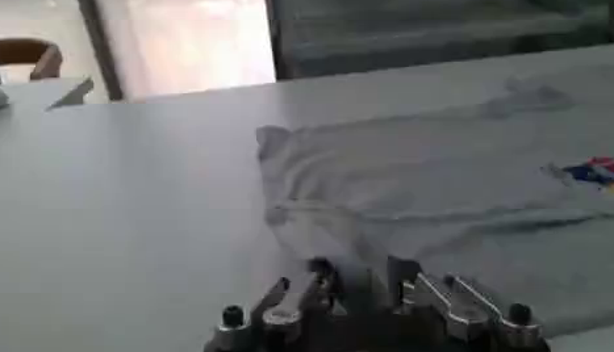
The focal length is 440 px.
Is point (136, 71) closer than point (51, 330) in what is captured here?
No

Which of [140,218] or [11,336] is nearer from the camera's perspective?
[11,336]

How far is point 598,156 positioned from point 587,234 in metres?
0.129

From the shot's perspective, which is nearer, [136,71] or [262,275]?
[262,275]

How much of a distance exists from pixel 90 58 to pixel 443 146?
175.7 centimetres

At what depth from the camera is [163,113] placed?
621 mm

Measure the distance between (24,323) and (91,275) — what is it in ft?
0.159

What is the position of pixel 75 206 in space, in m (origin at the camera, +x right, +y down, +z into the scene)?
(-0.213, 0.028, 0.416)

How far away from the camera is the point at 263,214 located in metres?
0.370

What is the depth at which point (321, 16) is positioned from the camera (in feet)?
5.003

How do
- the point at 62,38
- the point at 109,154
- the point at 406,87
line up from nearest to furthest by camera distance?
the point at 109,154 < the point at 406,87 < the point at 62,38

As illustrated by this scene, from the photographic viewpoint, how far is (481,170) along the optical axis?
0.392 m

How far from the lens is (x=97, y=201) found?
16.58 inches

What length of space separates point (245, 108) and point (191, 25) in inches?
50.02

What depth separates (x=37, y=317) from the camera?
29.5 centimetres

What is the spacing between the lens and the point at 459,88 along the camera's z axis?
0.593 m

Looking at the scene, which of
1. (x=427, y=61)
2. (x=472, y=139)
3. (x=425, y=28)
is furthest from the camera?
(x=427, y=61)

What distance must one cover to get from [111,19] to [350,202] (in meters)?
1.691

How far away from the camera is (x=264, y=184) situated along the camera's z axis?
1.350 feet

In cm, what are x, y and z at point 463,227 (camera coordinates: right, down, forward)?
(11.8, 3.9, 31.9)

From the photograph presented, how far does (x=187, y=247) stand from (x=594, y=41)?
4.452 ft

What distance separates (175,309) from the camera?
0.285 meters

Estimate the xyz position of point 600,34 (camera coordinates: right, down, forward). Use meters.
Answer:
(0.855, -0.411, 1.186)
